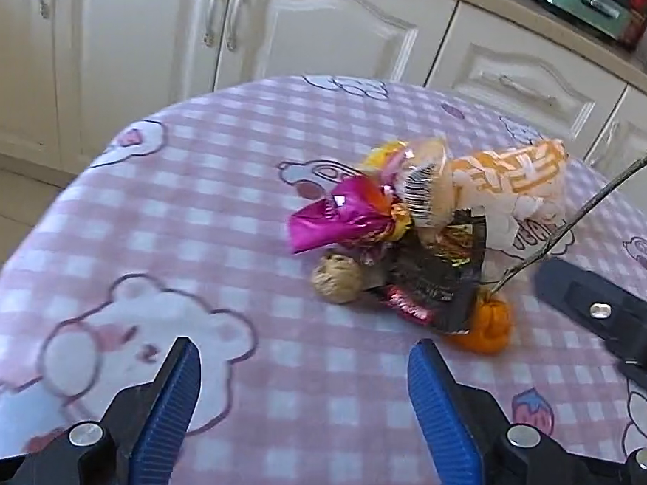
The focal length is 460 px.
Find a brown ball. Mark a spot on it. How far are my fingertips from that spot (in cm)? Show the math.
Where the fingertips would meet: pixel (301, 353), depth ≈ 13.1 cm
Brown ball: pixel (338, 279), depth ≈ 20.9 cm
Ahead = object depth − fingertip depth = 20.9 − 13.1 = 7.8 cm
Right of the fingertips ≈ 1.7 cm
Down from the fingertips ≈ -1.4 cm
Straight-line distance = √(ahead² + right² + down²) = √(7.8² + 1.7² + (-1.4)²) = 8.1 cm
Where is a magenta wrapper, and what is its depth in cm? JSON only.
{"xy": [337, 222], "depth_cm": 21.9}
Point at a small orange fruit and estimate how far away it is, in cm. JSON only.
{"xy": [488, 329], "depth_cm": 20.8}
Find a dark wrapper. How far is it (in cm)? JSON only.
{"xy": [433, 281], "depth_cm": 22.1}
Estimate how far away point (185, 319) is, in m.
0.188
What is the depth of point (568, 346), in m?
0.229
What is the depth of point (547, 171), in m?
0.279
